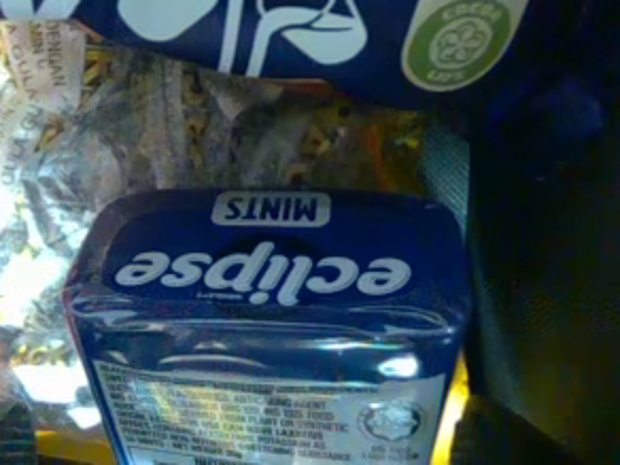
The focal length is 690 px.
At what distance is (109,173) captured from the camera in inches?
3.50

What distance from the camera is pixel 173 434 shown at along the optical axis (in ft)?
0.253

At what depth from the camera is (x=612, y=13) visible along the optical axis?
0.069 m

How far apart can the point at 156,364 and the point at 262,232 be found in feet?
0.058

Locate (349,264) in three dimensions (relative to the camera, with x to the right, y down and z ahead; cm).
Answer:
(0.4, 0.3, 7.2)

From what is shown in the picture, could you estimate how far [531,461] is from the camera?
80 millimetres

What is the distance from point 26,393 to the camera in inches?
4.29

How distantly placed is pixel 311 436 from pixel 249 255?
2.1cm

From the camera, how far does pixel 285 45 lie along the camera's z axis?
60 millimetres

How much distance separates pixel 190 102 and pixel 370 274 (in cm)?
3.3

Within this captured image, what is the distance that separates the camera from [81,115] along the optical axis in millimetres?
86

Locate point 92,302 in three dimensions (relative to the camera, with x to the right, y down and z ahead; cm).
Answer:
(-2.2, 0.7, 6.9)

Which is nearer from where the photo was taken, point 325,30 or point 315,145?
point 325,30

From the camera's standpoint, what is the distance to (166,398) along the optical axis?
0.241ft

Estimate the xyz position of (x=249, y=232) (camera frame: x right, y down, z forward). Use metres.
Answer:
(-0.007, 0.000, 0.075)

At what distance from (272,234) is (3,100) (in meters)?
0.041

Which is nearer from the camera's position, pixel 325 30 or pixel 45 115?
pixel 325 30

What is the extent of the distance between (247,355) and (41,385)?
5.5 centimetres

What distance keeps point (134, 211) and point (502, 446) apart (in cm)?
5.1

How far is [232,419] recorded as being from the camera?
0.245 feet
